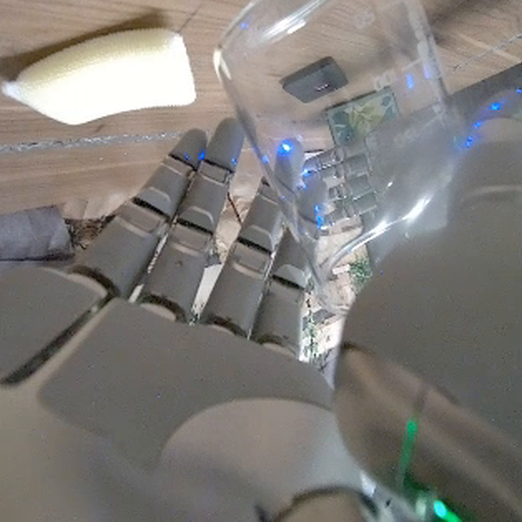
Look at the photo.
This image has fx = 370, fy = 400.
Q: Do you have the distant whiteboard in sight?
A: no
